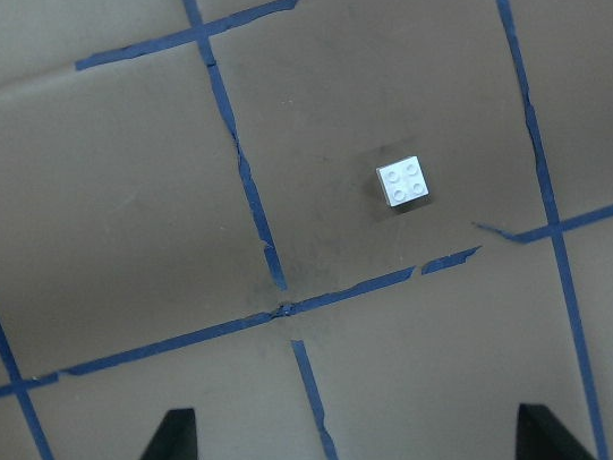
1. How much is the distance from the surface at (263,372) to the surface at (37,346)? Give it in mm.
191 mm
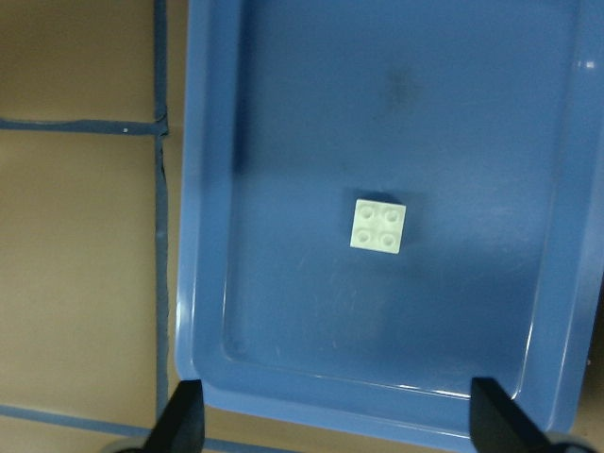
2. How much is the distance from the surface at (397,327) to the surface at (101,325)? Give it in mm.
219 mm
